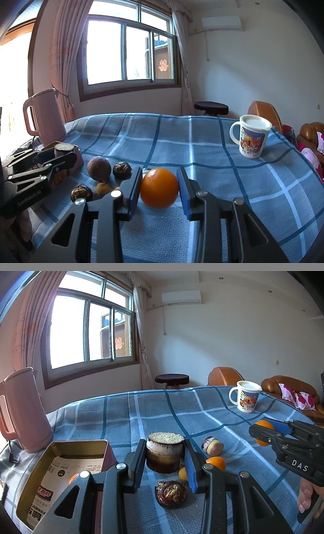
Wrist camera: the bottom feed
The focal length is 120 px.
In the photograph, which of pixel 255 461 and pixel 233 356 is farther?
pixel 233 356

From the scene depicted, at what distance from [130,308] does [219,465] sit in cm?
272.0

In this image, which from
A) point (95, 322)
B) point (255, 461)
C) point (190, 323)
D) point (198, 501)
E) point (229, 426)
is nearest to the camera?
point (198, 501)

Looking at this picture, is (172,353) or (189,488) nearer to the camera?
(189,488)

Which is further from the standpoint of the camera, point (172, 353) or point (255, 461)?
point (172, 353)

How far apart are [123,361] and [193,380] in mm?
1461

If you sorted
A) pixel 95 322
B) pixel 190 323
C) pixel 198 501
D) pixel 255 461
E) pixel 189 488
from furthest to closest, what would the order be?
pixel 190 323, pixel 95 322, pixel 255 461, pixel 189 488, pixel 198 501

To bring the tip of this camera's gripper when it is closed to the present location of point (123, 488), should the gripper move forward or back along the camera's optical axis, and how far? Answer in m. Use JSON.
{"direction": "back", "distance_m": 0.066}

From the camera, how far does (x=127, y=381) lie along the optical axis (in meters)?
2.006

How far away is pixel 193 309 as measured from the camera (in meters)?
1.843

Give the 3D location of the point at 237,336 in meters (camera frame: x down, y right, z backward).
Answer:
(-1.502, 1.506, -1.850)

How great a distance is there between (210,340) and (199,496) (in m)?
2.598

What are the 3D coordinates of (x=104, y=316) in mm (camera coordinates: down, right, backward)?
(-1383, -853, -1276)

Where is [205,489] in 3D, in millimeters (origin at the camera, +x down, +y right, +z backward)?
(51, 27, -64)

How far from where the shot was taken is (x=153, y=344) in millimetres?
2384

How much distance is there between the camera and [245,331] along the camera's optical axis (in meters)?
1.742

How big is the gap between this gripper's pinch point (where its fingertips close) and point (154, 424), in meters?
0.198

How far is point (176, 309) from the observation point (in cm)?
193.2

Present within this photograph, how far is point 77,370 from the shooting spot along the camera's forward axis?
1.041 metres

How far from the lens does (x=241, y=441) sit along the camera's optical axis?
0.770 ft

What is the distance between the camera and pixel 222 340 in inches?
78.39

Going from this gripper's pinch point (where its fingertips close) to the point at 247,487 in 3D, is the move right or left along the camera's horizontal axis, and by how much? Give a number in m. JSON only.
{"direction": "right", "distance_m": 0.050}

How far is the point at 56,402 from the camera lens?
31.87 inches

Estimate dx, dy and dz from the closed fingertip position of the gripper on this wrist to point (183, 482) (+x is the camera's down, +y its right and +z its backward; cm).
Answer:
(7.7, 3.1, -3.7)

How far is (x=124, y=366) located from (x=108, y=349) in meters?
0.395

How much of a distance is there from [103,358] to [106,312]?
75.5 centimetres

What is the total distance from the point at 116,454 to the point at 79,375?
1218 millimetres
